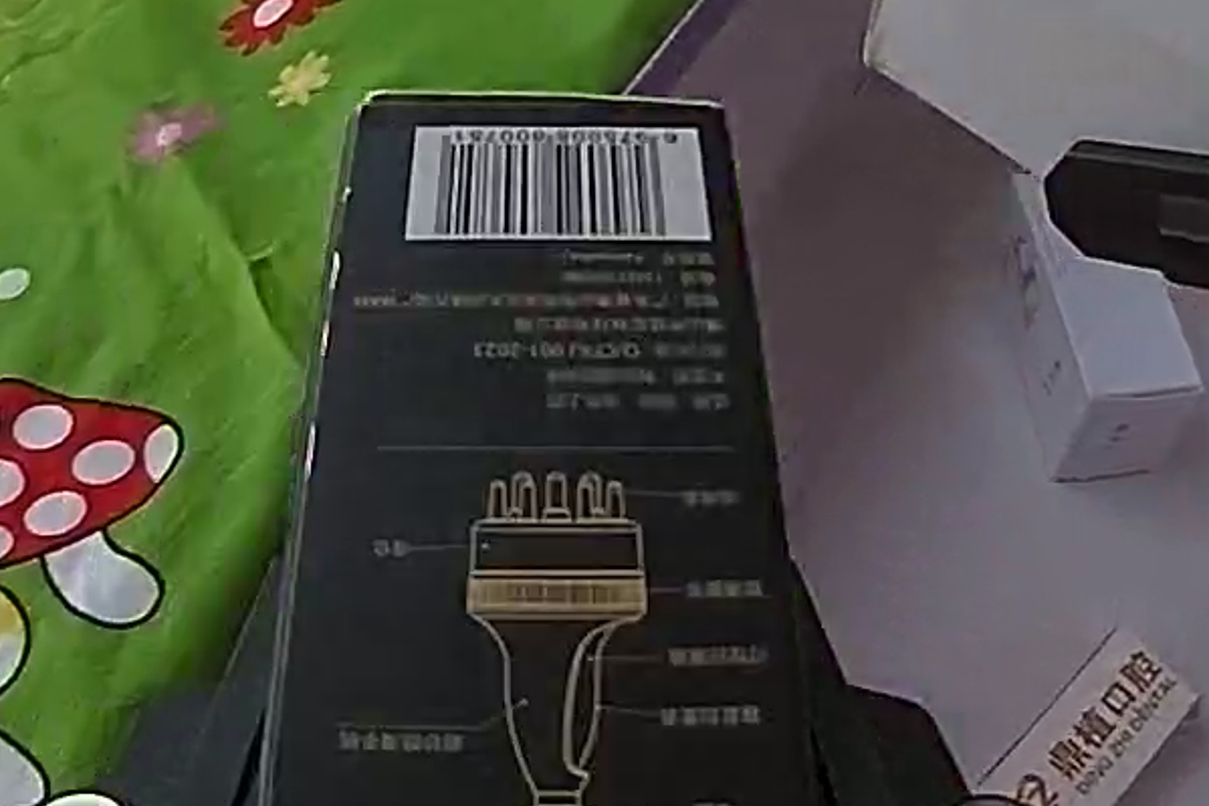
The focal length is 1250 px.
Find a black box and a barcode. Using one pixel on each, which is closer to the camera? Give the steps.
Black box: at (541, 768), depth ≈ 7.9 cm
Barcode: at (485, 184), depth ≈ 11.5 cm
Compare the depths: 7.9 < 11.5
Closer: black box
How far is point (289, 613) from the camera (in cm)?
8.7
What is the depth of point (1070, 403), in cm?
31.6
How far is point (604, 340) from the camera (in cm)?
10.3
